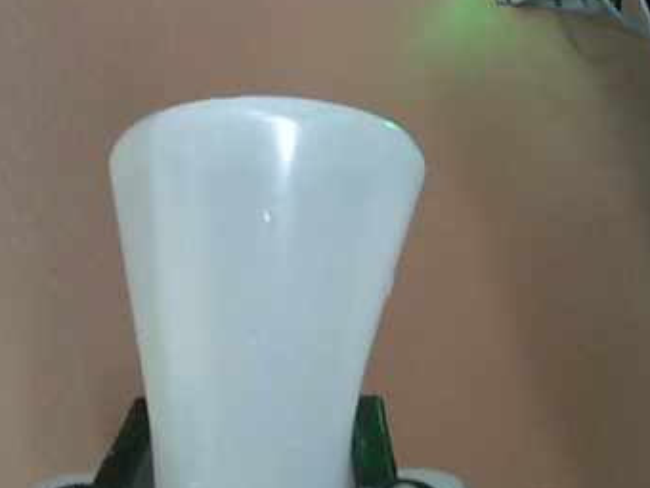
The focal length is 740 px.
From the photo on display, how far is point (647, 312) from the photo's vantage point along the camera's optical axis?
54.0cm

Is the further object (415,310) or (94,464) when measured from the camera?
(415,310)

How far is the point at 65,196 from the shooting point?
1.120ft

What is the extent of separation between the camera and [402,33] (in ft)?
1.623

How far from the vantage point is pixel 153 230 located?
15.8cm

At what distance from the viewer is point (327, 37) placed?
18.02 inches

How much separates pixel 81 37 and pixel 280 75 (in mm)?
116

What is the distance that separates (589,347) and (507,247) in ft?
0.281

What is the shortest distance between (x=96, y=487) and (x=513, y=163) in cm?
43.4

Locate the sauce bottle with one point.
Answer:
(266, 278)

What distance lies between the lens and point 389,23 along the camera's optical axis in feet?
1.609

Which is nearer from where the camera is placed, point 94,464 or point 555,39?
point 94,464

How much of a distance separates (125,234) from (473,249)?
13.06 inches

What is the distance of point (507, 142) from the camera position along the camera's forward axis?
0.518 metres

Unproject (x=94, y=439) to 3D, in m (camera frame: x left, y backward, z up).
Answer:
(0.097, -0.319, -0.082)

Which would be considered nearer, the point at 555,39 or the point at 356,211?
the point at 356,211

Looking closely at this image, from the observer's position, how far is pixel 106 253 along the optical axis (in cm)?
34.4

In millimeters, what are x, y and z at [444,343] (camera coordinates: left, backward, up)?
(-68, -434, -56)
